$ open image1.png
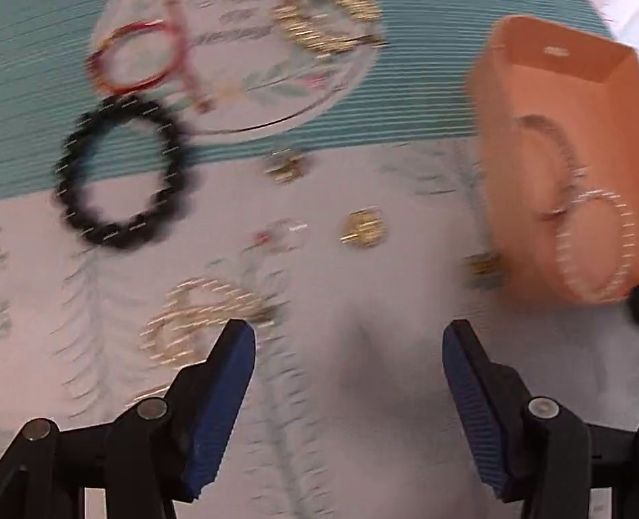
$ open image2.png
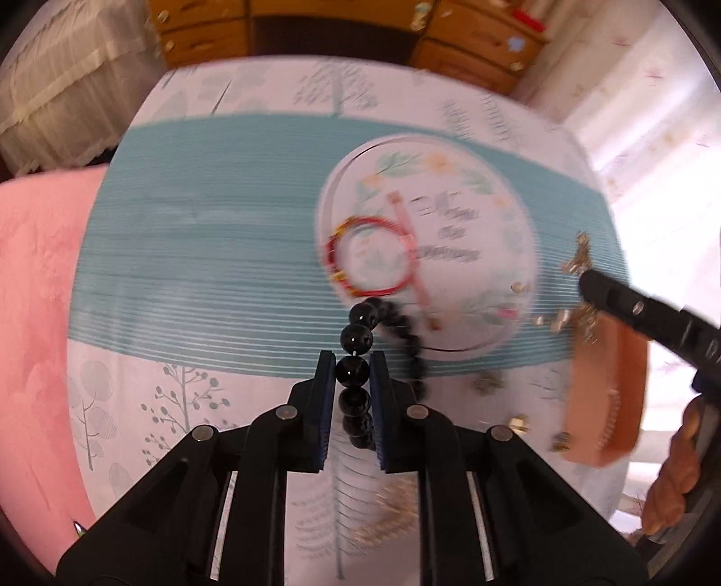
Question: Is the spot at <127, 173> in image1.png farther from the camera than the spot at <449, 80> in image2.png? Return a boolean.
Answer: False

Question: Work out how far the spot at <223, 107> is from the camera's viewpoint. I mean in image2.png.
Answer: 22.0 cm.

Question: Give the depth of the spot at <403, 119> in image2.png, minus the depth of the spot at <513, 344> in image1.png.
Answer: 4.1 cm.

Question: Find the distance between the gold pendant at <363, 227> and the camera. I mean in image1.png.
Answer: 21.2 cm.

